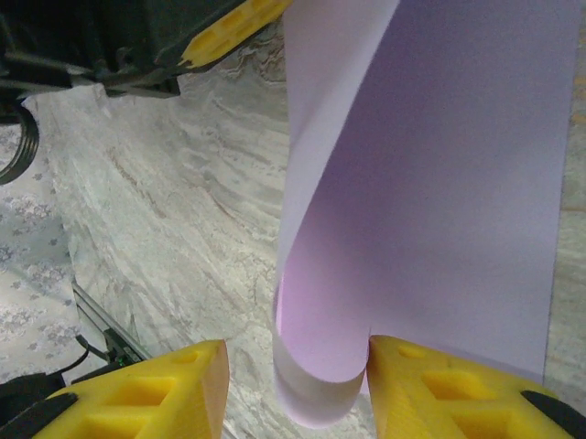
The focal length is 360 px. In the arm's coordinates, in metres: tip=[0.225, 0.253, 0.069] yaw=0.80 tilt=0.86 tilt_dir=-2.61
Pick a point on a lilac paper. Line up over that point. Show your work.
Lilac paper: at (424, 244)
Going straight down, the gripper lands at: (409, 291)
Error right in the image ≈ 0.004 m
Error up in the image ≈ 0.019 m
Image right, in the arm's axes = (cos(yaw), sin(yaw)) = (cos(0.80), sin(0.80)) = (0.697, 0.717)
Image up, in the arm's axes = (-sin(yaw), cos(yaw)) = (-0.717, 0.697)
Move = error right × image right + error up × image up = 0.004 × (0.697, 0.717) + 0.019 × (-0.717, 0.697) = (-0.011, 0.016) m
New position = tip + move = (0.225, 0.253) + (-0.011, 0.016) = (0.214, 0.269) m
Length of the move = √((-0.011)² + 0.016²) = 0.019 m
Already lined up (within 0.02 m)? 0.019 < 0.02, so yes
